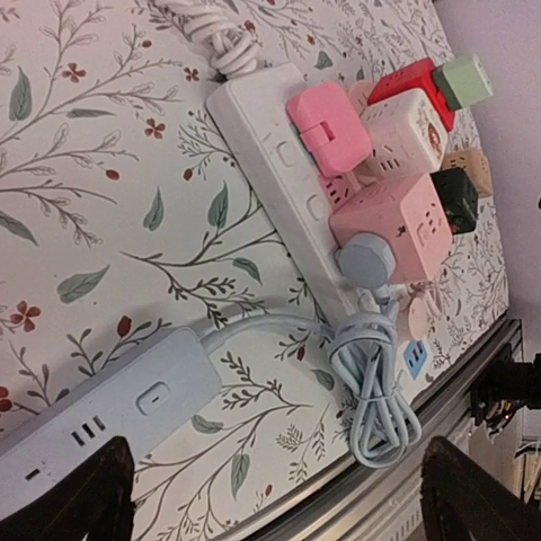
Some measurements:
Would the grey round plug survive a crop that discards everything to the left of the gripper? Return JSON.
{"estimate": "yes"}
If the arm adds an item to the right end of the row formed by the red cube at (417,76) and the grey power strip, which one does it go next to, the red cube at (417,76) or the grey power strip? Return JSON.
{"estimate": "the red cube"}
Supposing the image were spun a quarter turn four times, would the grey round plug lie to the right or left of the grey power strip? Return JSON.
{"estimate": "right"}
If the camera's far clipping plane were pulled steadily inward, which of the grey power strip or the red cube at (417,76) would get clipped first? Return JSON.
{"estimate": "the red cube"}
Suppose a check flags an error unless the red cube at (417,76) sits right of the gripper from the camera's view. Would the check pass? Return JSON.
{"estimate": "yes"}
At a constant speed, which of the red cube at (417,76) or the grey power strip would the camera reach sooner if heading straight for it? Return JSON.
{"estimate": "the grey power strip"}
